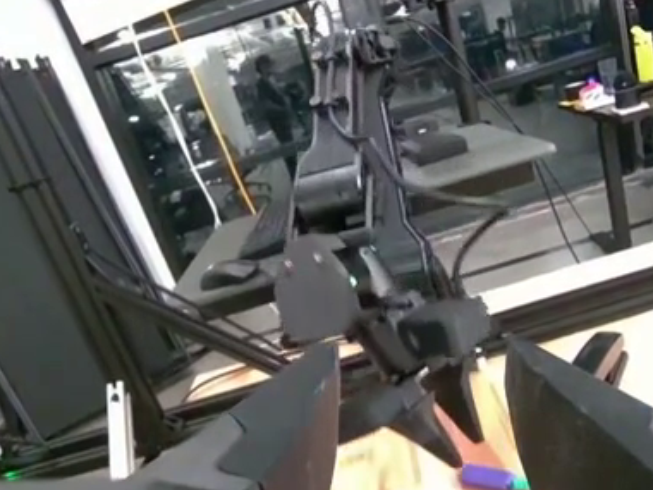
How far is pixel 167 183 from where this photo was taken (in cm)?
380.4

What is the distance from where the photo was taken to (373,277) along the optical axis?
386mm

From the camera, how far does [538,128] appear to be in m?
3.496

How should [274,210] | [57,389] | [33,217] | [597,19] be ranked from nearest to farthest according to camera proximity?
[33,217], [274,210], [57,389], [597,19]

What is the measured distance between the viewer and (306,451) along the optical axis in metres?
0.075

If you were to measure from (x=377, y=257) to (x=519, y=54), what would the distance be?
349.2 cm

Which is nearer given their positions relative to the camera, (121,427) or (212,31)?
(121,427)

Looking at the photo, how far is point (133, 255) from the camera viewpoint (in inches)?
138.05

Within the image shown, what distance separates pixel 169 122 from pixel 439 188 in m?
3.078

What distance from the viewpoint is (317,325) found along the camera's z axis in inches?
15.50

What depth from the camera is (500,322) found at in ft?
2.287

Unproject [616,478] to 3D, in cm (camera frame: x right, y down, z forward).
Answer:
(3.5, 2.8, 6.2)

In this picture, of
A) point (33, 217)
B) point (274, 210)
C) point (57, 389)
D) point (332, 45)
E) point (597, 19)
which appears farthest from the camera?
point (597, 19)

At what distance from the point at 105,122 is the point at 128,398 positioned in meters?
3.302

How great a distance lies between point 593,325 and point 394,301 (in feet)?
1.192

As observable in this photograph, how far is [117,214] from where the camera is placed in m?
3.505

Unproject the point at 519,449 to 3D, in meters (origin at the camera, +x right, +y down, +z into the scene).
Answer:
(0.034, 0.036, 0.093)

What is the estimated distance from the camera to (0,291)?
9.419 ft

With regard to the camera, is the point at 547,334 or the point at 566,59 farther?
the point at 566,59

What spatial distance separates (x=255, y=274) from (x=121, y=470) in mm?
472

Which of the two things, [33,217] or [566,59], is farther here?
[566,59]

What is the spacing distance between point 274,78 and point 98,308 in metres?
3.199

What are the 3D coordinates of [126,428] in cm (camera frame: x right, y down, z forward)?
(-22.9, 21.2, 65.2)
